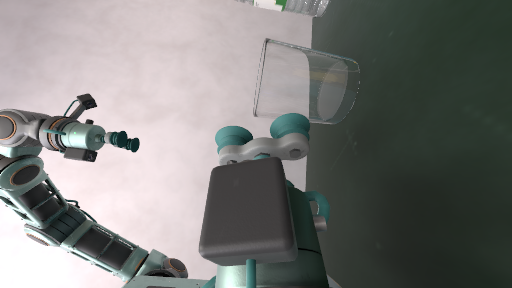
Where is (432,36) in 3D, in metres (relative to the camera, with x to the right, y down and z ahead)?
(0.103, -0.063, 0.107)

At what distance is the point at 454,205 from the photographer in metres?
0.09

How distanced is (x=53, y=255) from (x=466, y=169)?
1928mm

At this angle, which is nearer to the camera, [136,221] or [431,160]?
[431,160]

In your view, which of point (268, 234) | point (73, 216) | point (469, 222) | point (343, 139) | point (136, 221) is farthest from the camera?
point (136, 221)

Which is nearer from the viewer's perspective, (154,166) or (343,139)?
(343,139)

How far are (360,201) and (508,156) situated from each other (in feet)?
0.29

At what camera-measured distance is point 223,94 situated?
5.205 ft

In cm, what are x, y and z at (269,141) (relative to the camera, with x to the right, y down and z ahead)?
(1.0, -0.2, 13.2)

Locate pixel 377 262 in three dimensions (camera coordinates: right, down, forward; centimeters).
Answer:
(8.3, 8.1, 12.4)

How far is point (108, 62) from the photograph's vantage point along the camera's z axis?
5.033 ft

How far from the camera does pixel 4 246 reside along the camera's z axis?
117.0cm

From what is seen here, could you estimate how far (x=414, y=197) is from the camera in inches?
4.14

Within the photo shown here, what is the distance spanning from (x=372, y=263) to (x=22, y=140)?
547 mm

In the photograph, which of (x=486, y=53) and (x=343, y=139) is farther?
(x=343, y=139)

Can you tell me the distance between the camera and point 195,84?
5.178 ft

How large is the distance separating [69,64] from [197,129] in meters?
1.17

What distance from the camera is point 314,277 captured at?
0.07 metres

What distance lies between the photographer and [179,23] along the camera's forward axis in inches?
66.96

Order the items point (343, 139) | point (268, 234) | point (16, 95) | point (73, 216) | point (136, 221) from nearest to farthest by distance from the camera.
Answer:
point (268, 234)
point (343, 139)
point (73, 216)
point (136, 221)
point (16, 95)

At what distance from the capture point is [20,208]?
1.269 ft

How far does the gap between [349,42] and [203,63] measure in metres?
1.66

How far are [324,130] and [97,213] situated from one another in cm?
165.6
